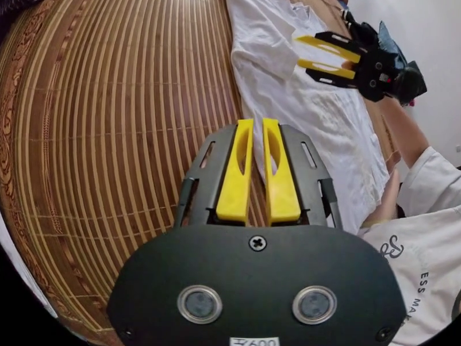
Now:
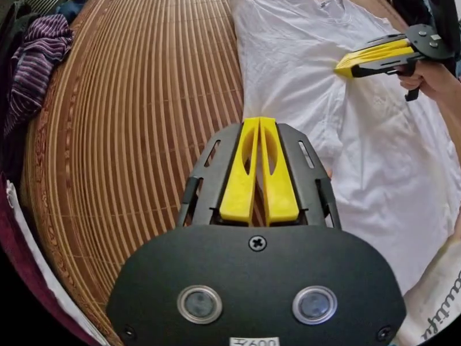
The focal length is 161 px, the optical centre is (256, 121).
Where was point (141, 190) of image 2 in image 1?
[147, 68]
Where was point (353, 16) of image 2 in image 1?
[313, 24]
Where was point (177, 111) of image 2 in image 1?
[188, 28]
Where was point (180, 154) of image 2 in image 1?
[186, 53]
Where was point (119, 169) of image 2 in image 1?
[130, 50]
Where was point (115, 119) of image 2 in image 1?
[134, 17]
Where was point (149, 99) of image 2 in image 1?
[167, 14]
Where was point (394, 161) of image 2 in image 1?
[326, 116]
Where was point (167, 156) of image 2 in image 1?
[176, 51]
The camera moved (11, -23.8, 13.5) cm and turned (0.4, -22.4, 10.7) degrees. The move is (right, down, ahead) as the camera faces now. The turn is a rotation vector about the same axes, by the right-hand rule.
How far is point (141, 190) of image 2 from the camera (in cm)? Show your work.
In image 1: (147, 68)
Lens distortion: too large to triangulate
Depth by eye ≈ 27.7 cm
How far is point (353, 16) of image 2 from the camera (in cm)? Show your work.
In image 1: (313, 24)
Lens distortion: too large to triangulate
Depth by eye ≈ 70.7 cm
